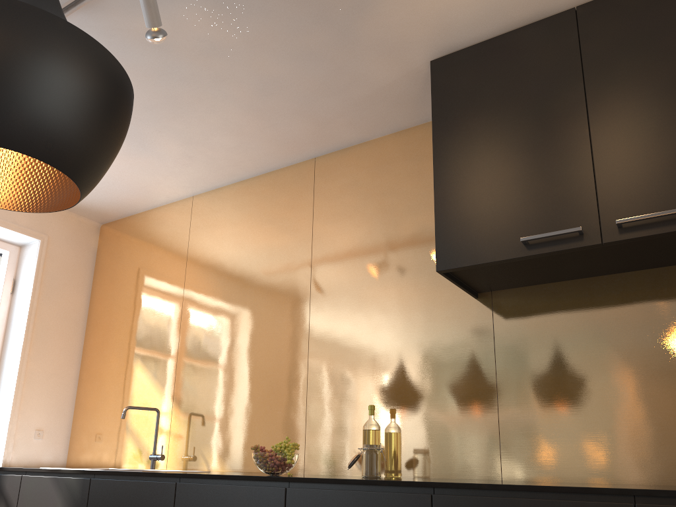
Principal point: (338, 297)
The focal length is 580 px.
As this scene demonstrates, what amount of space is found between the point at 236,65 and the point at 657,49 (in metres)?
1.81

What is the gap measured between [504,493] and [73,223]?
392 cm

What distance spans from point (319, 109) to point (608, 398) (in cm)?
202

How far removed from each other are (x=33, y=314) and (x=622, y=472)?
3.84 m

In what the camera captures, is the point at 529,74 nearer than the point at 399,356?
Yes

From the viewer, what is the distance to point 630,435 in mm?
2342

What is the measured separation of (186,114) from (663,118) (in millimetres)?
2336

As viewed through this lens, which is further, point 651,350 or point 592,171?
point 651,350

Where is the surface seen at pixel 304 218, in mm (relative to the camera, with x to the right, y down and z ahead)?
(-209, -482, 3583)

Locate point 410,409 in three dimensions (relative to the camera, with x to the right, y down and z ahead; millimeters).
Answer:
(361, 555, 2886)

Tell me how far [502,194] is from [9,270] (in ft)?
12.0

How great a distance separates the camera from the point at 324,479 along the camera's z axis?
2241mm

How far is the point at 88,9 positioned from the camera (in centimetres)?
250

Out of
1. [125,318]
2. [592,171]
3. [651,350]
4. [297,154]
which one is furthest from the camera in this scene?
[125,318]

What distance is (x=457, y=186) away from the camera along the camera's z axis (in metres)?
2.51

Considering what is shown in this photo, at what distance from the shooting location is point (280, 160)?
3696 mm

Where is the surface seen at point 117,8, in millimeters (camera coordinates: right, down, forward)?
(-942, -1231, 2491)

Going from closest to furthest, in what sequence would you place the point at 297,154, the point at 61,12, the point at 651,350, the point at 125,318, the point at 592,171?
the point at 61,12, the point at 592,171, the point at 651,350, the point at 297,154, the point at 125,318

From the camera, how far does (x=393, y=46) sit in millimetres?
2680

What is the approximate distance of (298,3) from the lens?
2.44m

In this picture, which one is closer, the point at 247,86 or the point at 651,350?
the point at 651,350

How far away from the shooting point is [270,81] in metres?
2.94

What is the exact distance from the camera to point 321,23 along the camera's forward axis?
2548 mm
